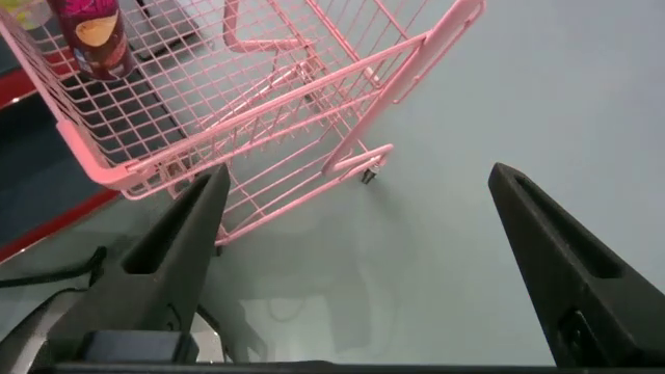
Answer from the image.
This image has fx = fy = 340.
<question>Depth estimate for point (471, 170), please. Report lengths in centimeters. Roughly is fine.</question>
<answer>roughly 121 cm</answer>
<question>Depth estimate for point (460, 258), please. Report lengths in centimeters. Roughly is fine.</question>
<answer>roughly 111 cm</answer>
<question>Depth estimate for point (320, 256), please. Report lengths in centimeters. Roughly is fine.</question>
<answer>roughly 103 cm</answer>
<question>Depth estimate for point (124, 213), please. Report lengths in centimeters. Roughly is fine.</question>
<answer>roughly 98 cm</answer>
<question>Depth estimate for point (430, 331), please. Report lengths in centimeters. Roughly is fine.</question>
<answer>roughly 104 cm</answer>
